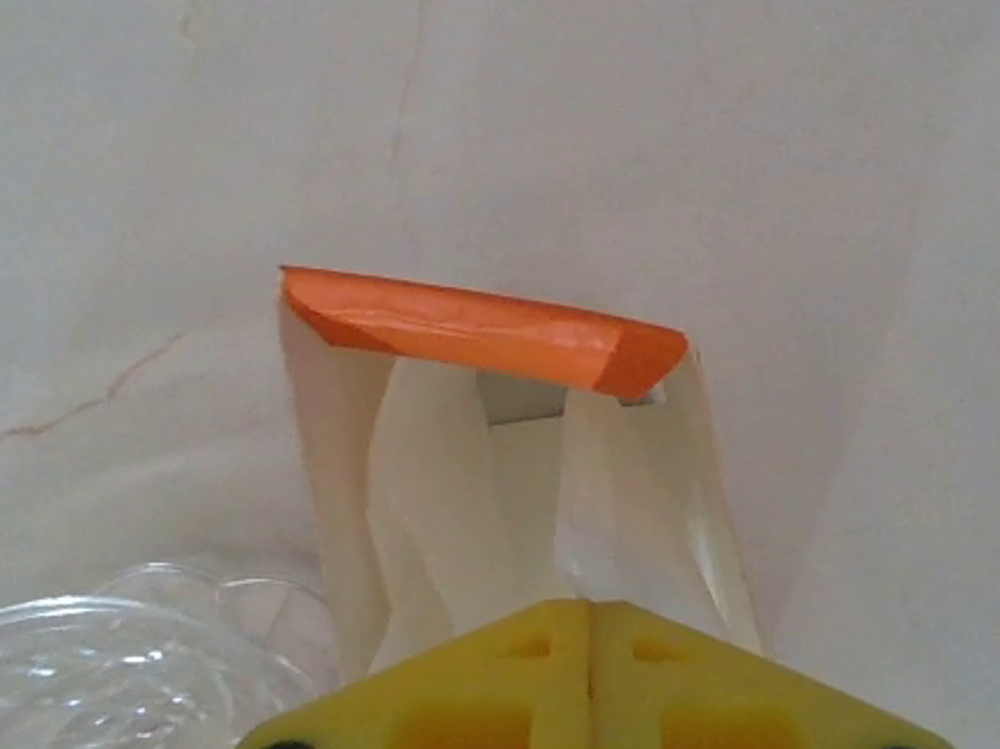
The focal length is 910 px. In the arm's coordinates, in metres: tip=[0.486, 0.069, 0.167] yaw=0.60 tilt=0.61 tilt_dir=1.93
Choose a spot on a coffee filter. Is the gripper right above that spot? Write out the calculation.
Coffee filter: pixel (454, 504)
Where the gripper would land: (501, 522)
Gap right in the image ≈ -0.012 m
Gap up in the image ≈ 0.005 m
Image right, in the arm's axes = (cos(yaw), sin(yaw)) = (cos(0.60), sin(0.60)) = (0.825, 0.565)
Image up, in the arm's axes = (-sin(yaw), cos(yaw)) = (-0.565, 0.825)
Move = gap right × image right + gap up × image up = -0.012 × (0.825, 0.565) + 0.005 × (-0.565, 0.825) = (-0.013, -0.003) m
Goal = tip + move = (0.486, 0.069) + (-0.013, -0.003) = (0.473, 0.066) m
Distance to move = √((-0.013)² + (-0.003)²) = 0.013 m
Lined up (within 0.02 m)? 0.013 < 0.02, so yes
